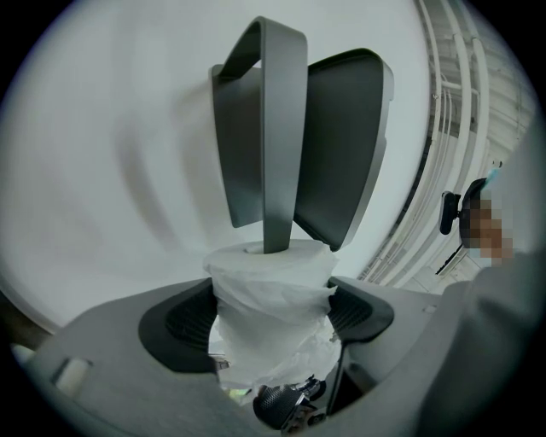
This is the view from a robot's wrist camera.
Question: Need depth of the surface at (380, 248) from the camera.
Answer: approx. 53.8 inches

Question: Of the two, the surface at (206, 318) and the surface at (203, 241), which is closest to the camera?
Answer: the surface at (206, 318)

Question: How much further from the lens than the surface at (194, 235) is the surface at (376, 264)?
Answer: approx. 48.6 inches

